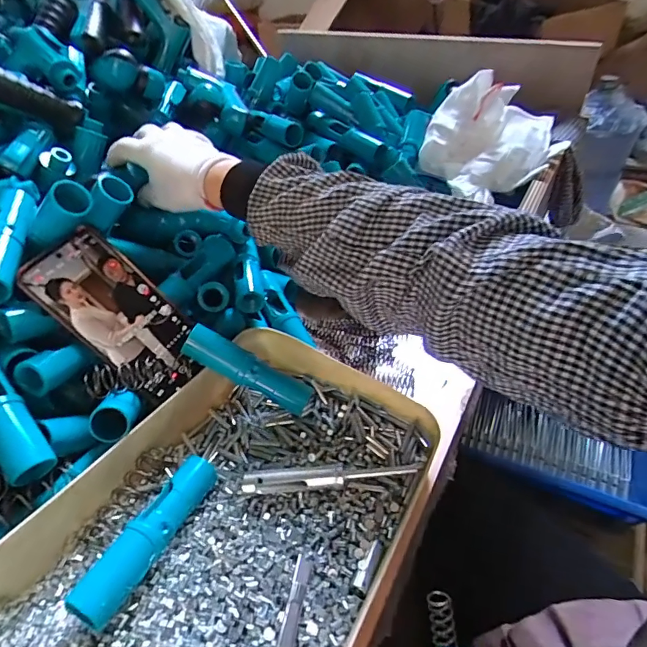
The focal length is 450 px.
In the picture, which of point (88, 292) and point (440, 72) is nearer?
point (88, 292)

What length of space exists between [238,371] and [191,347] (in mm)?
46

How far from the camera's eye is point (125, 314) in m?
0.394

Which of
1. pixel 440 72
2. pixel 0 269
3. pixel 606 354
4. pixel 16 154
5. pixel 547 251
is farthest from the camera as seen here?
pixel 440 72

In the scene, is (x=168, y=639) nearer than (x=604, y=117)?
Yes

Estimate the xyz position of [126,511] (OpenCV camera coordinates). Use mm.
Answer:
(-153, 146, 351)

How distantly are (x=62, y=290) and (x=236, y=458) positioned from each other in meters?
0.201

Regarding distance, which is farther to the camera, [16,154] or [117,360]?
[16,154]

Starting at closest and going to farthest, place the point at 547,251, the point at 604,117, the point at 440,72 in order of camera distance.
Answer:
the point at 547,251 < the point at 440,72 < the point at 604,117

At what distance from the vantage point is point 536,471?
606 mm

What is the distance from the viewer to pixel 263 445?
39.8cm

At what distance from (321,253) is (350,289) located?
38 millimetres

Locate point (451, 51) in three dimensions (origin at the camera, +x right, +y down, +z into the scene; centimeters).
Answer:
(20.2, -42.9, 71.4)

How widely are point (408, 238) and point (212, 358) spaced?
0.200m

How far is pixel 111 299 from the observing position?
1.281 ft

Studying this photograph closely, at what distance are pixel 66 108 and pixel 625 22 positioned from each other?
5.926 ft

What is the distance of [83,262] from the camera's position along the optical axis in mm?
384

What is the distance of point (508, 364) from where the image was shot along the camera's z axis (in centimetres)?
27.0

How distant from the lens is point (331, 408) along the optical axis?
1.378ft

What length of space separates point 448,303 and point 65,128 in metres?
0.484

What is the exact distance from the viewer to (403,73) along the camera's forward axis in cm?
81.0

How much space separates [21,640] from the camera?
0.939 feet

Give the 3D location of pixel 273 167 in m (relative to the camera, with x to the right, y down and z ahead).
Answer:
(-0.042, -0.131, 0.381)
